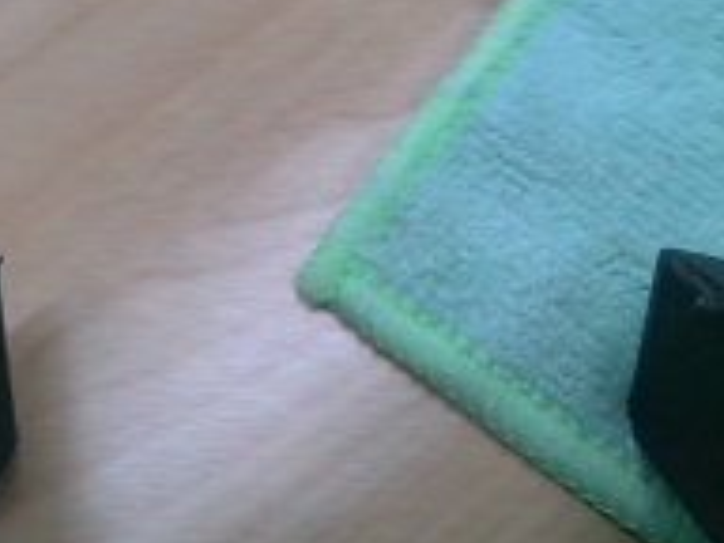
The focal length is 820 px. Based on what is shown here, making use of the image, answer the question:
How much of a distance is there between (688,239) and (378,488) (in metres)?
0.048

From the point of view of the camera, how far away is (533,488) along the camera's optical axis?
102mm

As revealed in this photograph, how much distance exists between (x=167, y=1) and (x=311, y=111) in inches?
1.14

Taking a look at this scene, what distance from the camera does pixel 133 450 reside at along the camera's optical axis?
0.321ft

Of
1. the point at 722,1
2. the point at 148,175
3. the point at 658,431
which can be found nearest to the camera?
the point at 658,431

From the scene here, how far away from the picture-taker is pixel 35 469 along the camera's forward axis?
9.5cm

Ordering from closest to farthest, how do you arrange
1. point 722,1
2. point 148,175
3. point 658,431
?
point 658,431, point 148,175, point 722,1

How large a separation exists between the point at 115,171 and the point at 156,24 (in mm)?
25

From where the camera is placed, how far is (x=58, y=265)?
0.106 m

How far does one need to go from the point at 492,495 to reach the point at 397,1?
0.245 feet

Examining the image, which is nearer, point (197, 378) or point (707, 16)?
point (197, 378)

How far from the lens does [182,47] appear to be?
0.397 ft

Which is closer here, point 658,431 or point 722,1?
point 658,431

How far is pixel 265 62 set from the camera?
121 millimetres

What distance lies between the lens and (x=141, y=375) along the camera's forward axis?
0.333ft

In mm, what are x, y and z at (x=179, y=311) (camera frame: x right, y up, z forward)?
(-24, -5, 105)

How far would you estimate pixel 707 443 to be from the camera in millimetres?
84

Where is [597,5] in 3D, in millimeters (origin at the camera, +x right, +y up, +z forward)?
(35, 40, 131)

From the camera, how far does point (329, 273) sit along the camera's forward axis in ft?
0.358

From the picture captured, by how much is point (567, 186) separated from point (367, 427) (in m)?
0.044

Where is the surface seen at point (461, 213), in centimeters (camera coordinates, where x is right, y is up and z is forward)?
(1.3, 0.8, 11.5)

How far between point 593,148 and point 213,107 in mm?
54
